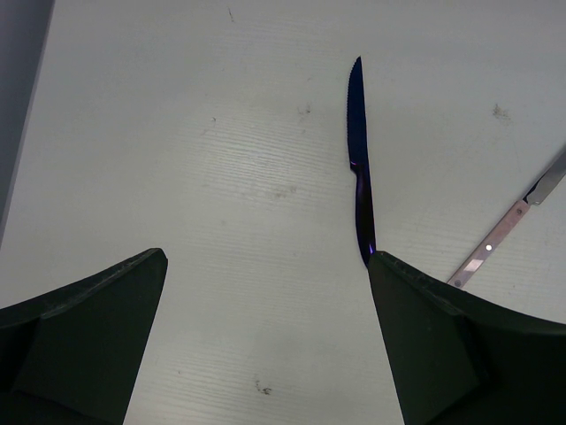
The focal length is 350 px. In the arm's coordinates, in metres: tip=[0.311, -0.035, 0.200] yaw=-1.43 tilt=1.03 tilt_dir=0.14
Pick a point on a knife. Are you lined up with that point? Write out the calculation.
Knife: at (356, 104)
Where the gripper would land if it went straight down: (273, 263)
Gap right in the picture ~ 0.083 m
Gap up in the picture ~ 0.158 m
Picture right, in the arm's axes = (cos(yaw), sin(yaw)) = (cos(-1.43), sin(-1.43)) = (0.140, -0.990)
Picture up, in the arm's axes = (-sin(yaw), cos(yaw)) = (0.990, 0.140)
Move = gap right * picture right + gap up * picture up = 0.083 * (0.140, -0.990) + 0.158 * (0.990, 0.140) = (0.168, -0.060) m
Target = tip + move = (0.311, -0.035) + (0.168, -0.060) = (0.479, -0.095) m
Length of the move = sqrt(0.168**2 + (-0.060)**2) = 0.178 m
Lined up (within 0.02 m)? 0.178 >= 0.02, so no
